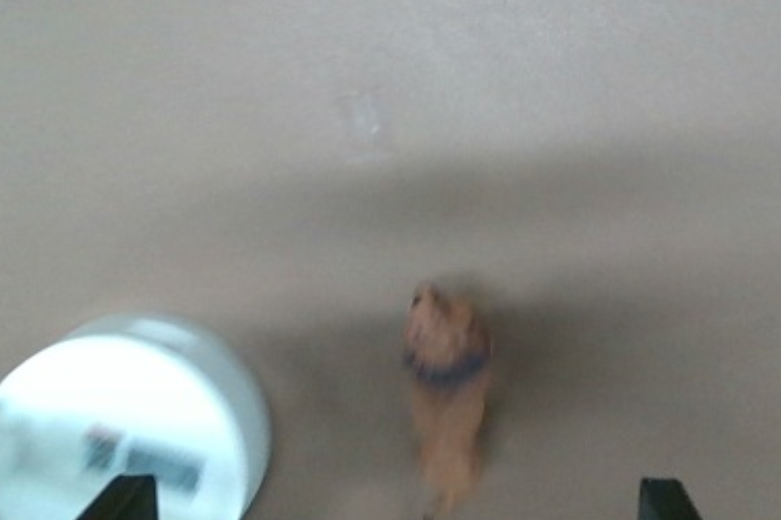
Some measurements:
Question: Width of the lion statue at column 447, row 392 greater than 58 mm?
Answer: no

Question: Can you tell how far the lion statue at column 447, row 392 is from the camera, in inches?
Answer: 12.0 in

